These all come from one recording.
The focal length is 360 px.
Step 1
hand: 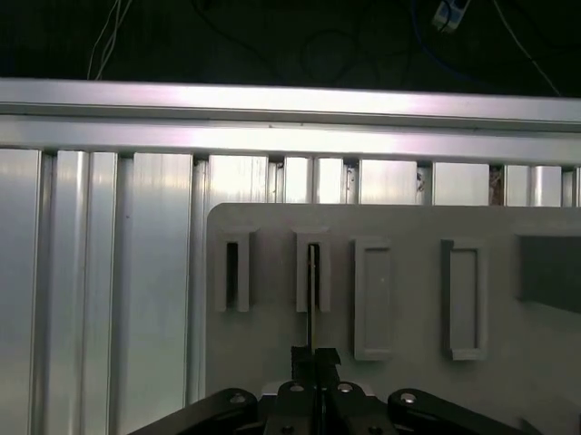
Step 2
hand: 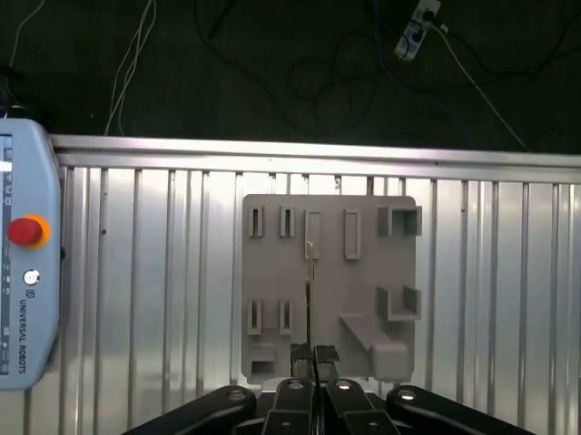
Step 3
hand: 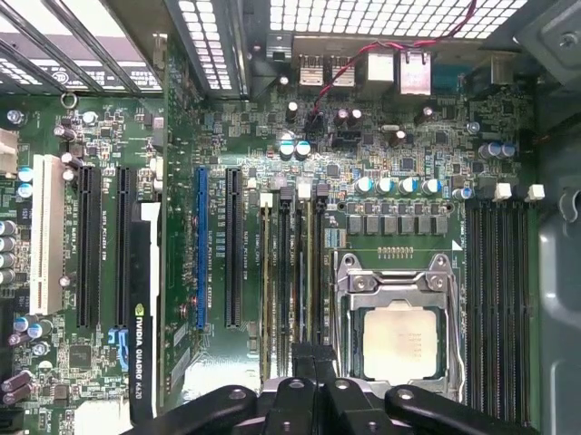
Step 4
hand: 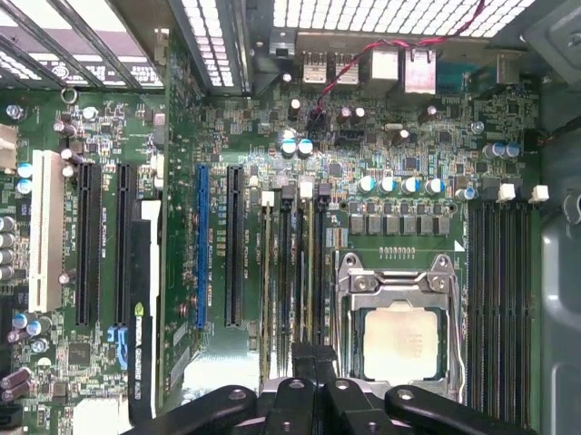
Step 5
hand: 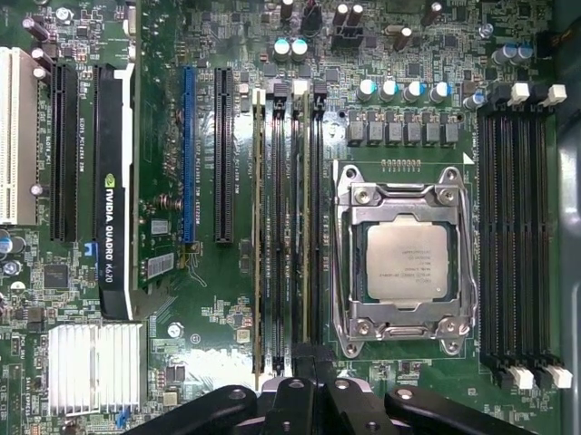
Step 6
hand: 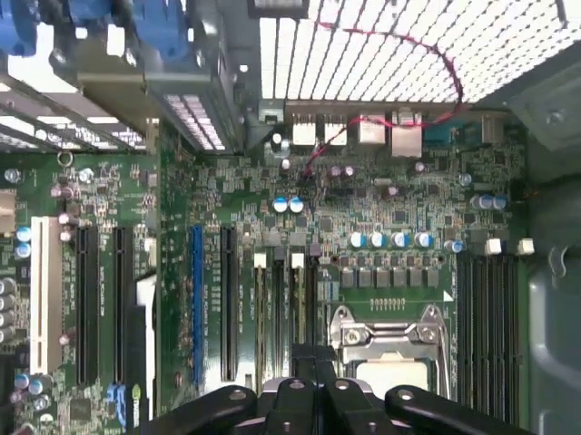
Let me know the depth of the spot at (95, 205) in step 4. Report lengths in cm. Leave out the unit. 20.0
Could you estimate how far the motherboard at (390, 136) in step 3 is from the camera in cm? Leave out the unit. 21.7
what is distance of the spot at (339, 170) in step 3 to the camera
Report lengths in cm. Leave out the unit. 21.5
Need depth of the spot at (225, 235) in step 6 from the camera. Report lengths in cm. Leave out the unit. 21.0
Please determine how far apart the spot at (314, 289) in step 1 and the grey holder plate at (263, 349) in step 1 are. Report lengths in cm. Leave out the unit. 4.6
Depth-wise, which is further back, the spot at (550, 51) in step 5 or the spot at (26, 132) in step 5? spot at (550, 51) in step 5
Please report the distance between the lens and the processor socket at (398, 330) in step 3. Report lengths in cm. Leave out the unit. 20.6
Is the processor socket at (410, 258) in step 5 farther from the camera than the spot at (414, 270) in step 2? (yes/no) no
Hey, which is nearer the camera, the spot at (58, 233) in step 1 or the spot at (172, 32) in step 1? spot at (58, 233) in step 1
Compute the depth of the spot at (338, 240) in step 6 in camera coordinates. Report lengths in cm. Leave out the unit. 21.8
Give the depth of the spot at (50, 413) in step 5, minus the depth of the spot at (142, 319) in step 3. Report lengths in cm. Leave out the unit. 4.5
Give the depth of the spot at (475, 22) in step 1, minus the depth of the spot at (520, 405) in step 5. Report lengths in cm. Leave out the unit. 83.6
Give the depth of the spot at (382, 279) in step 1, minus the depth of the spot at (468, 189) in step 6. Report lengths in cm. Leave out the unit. -5.0
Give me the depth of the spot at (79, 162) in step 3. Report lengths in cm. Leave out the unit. 20.1
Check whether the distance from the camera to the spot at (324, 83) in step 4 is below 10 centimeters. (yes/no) no
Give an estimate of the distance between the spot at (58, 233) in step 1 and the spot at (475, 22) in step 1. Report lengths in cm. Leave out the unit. 122.7
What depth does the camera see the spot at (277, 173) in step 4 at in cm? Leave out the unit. 21.0
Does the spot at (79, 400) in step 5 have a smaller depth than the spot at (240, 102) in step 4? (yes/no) yes
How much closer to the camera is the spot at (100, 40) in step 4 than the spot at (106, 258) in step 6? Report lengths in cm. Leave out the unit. 5.8
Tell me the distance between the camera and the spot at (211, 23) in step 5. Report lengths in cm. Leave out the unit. 19.2
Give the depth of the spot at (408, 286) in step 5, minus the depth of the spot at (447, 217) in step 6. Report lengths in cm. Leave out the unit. -3.4
